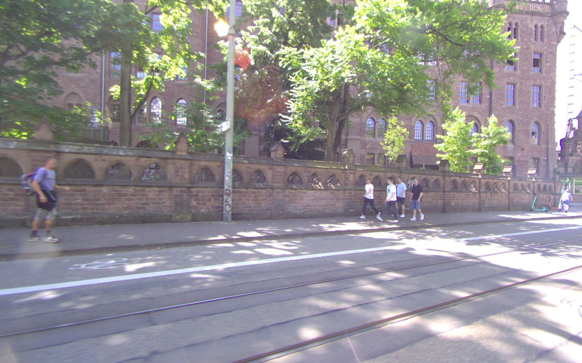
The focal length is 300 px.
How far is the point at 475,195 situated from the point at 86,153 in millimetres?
19742

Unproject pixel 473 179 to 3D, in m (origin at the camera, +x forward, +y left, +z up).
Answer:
(18.30, -11.15, 0.10)

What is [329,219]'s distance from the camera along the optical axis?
11.7 meters

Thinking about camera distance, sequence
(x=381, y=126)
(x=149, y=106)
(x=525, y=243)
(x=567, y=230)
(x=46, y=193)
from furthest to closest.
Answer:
1. (x=381, y=126)
2. (x=149, y=106)
3. (x=567, y=230)
4. (x=525, y=243)
5. (x=46, y=193)

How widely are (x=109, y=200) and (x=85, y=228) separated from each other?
1162 mm

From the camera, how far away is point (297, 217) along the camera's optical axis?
464 inches

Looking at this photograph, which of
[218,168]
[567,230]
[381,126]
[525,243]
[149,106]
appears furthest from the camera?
[381,126]

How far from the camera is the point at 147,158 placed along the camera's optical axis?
30.7ft

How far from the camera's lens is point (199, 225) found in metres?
9.19

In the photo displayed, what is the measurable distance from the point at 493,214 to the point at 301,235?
41.0ft

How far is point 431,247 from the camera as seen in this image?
7.34m

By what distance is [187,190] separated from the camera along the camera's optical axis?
9.90 m

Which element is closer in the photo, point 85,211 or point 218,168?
point 85,211

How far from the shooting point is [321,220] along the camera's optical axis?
11.5 metres

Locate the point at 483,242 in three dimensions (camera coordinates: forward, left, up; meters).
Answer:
(8.24, -5.31, -1.61)

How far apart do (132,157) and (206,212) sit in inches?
110

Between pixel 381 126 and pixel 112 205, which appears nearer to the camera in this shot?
pixel 112 205

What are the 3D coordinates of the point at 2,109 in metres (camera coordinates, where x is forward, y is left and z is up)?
(9.18, 8.67, 2.09)

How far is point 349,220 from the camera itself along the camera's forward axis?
11.6 meters

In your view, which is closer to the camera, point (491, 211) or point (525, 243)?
point (525, 243)

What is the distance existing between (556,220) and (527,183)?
7574 millimetres

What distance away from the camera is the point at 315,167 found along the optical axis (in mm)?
12462

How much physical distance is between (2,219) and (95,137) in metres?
11.8
